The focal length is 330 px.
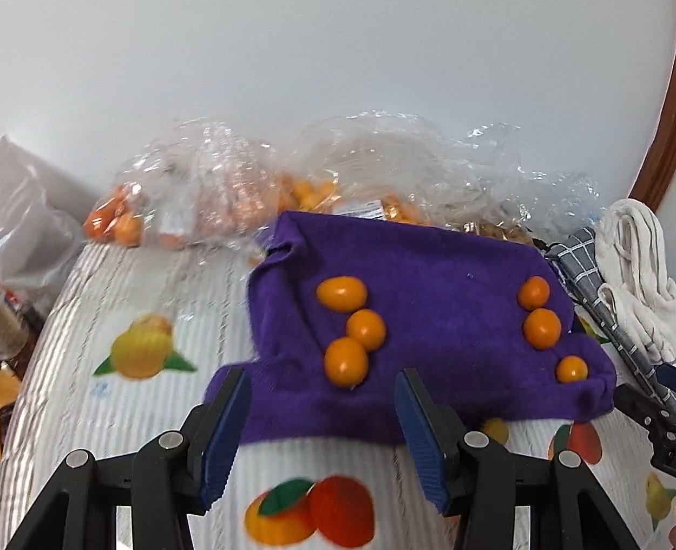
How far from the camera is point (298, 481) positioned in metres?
0.184

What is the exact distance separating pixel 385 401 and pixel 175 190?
0.881 feet

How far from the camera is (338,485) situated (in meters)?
0.186

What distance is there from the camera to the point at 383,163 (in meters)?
0.365

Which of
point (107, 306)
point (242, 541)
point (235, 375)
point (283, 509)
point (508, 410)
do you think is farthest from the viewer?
point (107, 306)

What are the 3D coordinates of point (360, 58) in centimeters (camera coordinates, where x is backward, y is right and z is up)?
(-33.8, 3.0, 26.0)

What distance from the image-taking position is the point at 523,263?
379 mm

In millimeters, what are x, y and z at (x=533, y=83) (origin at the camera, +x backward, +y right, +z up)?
(-362, 286, 279)

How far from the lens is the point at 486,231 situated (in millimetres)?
398

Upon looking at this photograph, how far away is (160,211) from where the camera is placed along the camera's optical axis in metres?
0.292

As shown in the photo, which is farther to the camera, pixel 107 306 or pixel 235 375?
pixel 107 306

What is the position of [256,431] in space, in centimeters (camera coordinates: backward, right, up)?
(-19.4, -5.2, -10.1)

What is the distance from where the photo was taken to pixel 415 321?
11.76 inches

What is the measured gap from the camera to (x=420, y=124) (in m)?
0.363

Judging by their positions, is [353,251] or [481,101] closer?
[353,251]

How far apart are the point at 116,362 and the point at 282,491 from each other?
16.2 centimetres

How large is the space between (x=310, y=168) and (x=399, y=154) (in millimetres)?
107

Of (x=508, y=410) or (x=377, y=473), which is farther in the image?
(x=508, y=410)

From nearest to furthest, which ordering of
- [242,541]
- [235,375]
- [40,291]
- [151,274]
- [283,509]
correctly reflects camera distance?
[235,375] → [242,541] → [283,509] → [151,274] → [40,291]

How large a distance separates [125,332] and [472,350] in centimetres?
30.6

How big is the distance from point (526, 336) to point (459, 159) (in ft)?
0.742

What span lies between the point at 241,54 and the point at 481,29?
0.996 feet

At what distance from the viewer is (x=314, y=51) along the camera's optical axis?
32.8 cm
